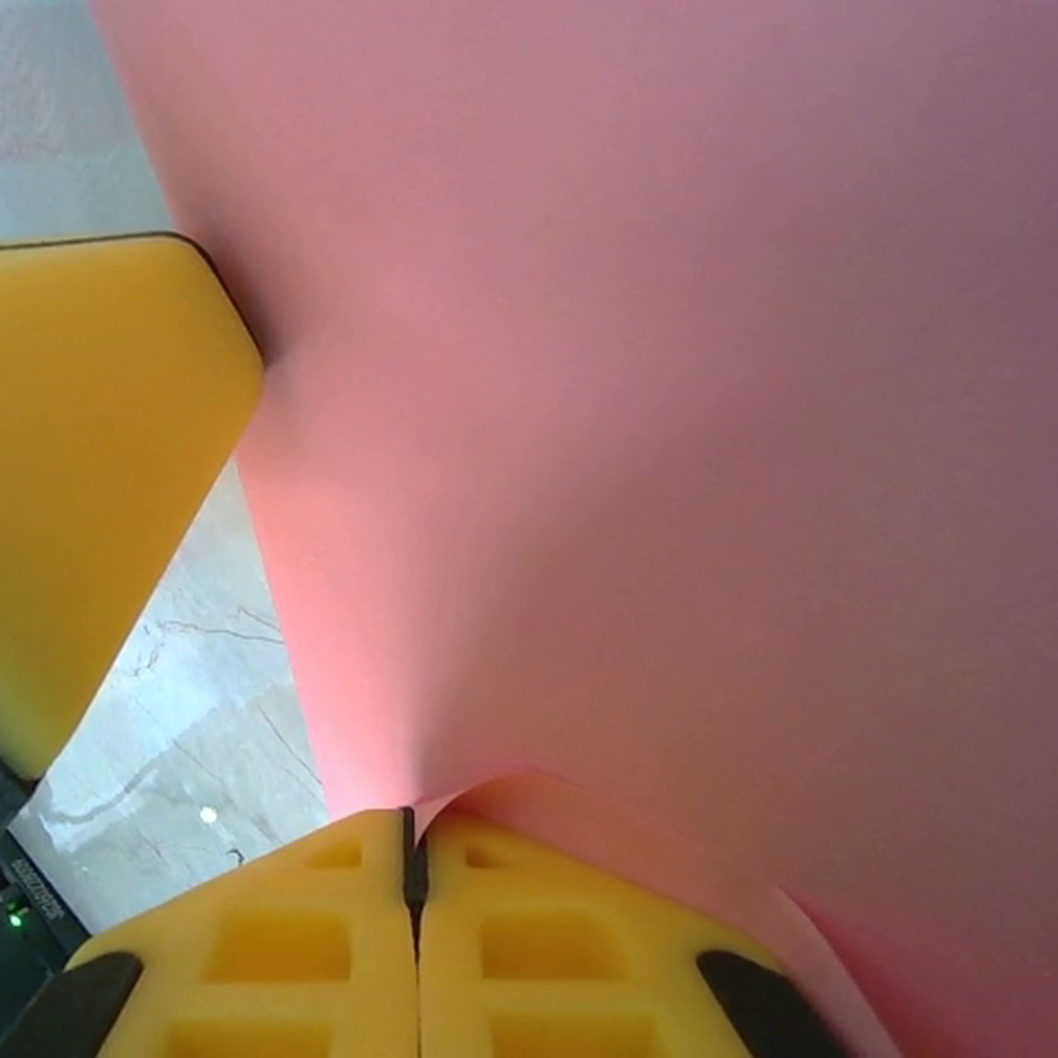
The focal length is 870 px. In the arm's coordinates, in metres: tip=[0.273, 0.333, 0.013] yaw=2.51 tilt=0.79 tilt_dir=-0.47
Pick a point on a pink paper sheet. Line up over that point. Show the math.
Pink paper sheet: pixel (682, 450)
Going straight down, the gripper lands at: (438, 840)
Error right in the picture ≈ 0.021 m
Error up in the picture ≈ 0.056 m
Picture right, in the arm's axes = (cos(yaw), sin(yaw)) = (cos(2.51), sin(2.51)) = (-0.807, 0.590)
Picture up, in the arm's axes = (-sin(yaw), cos(yaw)) = (-0.590, -0.807)
Move = error right × picture right + error up × picture up = 0.021 × (-0.807, 0.590) + 0.056 × (-0.590, -0.807) = (-0.050, -0.033) m
Target = tip + move = (0.273, 0.333) + (-0.050, -0.033) = (0.223, 0.300) m
Distance to move = √((-0.050)² + (-0.033)²) = 0.060 m
Lined up already (within 0.02 m)? 0.060 ≥ 0.02, so no
